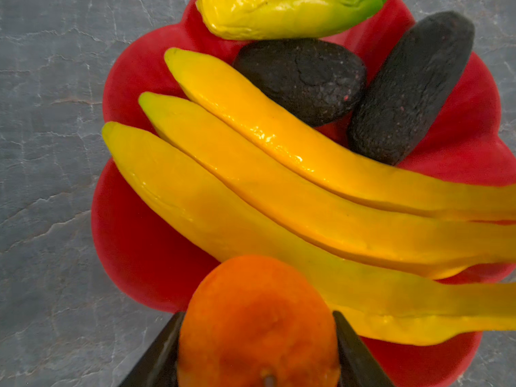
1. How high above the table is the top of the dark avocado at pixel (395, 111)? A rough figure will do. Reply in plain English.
Its top is 7 cm up.
